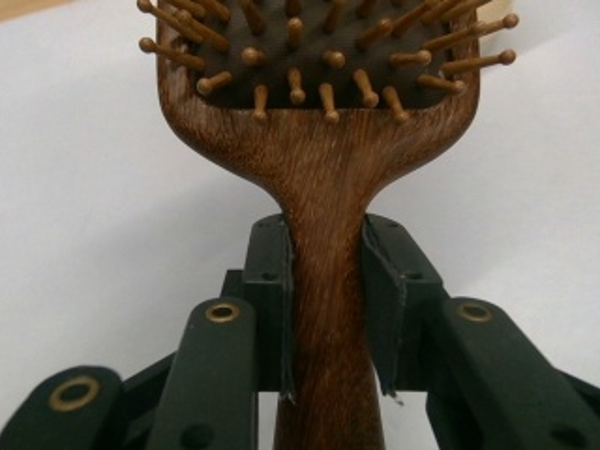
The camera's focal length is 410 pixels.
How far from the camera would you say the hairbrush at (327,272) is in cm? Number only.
8.7

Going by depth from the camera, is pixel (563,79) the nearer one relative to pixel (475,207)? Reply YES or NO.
NO

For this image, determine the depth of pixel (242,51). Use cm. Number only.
8.5

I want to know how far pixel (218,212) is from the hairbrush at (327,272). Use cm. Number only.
12.8

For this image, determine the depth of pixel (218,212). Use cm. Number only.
20.4

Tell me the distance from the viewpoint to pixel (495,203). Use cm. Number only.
20.8

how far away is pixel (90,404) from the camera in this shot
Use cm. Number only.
5.4

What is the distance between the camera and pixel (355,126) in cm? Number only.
8.8

